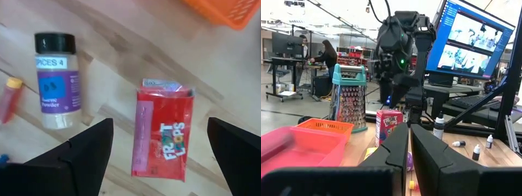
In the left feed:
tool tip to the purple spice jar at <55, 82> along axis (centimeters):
9
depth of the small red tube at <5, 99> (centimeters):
24
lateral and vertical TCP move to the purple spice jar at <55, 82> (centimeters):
left: 11 / up: 0
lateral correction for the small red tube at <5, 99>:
left
